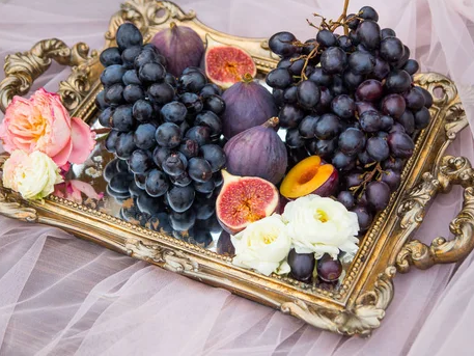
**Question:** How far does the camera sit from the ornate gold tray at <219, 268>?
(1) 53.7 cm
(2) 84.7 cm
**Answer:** 2

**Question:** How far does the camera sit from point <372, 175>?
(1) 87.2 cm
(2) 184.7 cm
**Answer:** 1

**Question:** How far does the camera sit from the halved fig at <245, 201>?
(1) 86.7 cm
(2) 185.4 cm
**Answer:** 1

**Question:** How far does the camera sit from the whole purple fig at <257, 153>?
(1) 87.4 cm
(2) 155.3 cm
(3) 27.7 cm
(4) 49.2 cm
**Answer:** 1

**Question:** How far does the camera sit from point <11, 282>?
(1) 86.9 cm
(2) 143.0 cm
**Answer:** 1

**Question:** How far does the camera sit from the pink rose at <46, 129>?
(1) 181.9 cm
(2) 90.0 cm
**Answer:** 2

